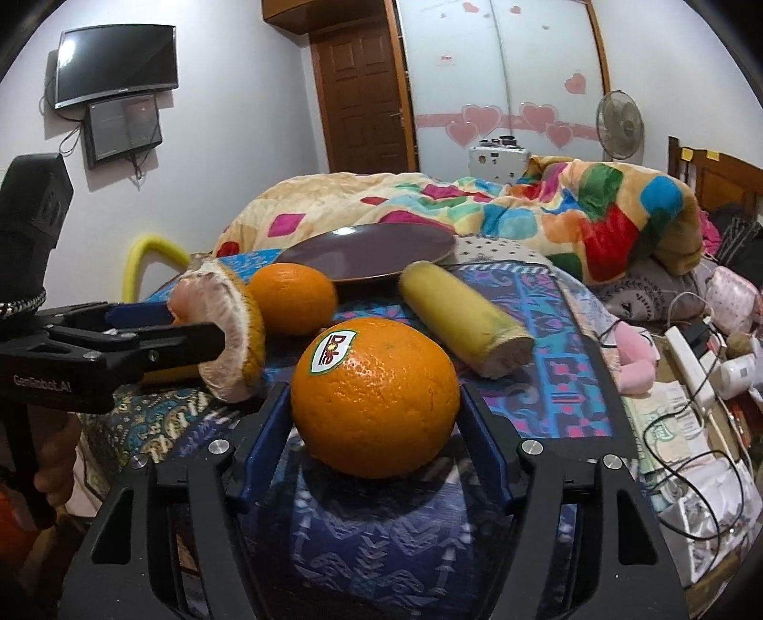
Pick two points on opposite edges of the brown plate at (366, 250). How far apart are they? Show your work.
Real size ≈ 18.6 cm
Edges: (278, 262), (454, 241)
Apparent size = √((454 − 278)² + (262 − 241)²) = 177 px
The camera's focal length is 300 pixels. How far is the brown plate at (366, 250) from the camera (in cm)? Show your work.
Distance = focal length × real size / apparent size = 300 × 18.6 / 177 = 31.5 cm
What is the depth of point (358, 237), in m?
0.366
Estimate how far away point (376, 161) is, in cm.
249.7
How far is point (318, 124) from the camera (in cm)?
240.3
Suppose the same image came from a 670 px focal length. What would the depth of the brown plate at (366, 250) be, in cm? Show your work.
Distance = focal length × real size / apparent size = 670 × 18.6 / 177 = 70.4 cm
